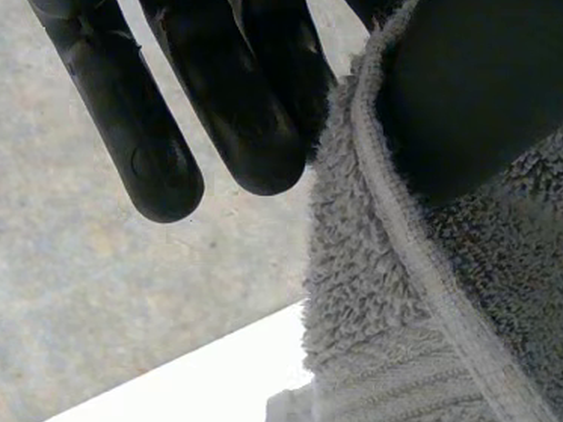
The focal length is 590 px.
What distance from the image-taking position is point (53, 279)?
648mm

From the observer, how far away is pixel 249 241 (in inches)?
26.40

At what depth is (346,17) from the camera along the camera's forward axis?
2.165ft

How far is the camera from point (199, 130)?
0.65 meters

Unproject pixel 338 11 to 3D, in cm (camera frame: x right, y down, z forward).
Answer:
(6.5, -22.5, 65.9)

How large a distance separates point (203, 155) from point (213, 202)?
52mm

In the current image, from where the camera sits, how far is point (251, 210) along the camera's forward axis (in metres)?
0.67

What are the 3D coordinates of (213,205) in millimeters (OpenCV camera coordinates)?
(-73, -6, 662)

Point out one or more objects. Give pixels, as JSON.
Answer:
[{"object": "towel", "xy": [488, 377]}]

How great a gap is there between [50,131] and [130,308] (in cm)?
20.4

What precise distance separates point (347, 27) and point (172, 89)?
0.21 meters

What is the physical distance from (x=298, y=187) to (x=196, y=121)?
0.434ft

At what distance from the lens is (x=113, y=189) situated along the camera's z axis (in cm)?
64.7

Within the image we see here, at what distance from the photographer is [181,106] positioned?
0.65m

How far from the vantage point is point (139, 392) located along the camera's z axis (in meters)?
0.62
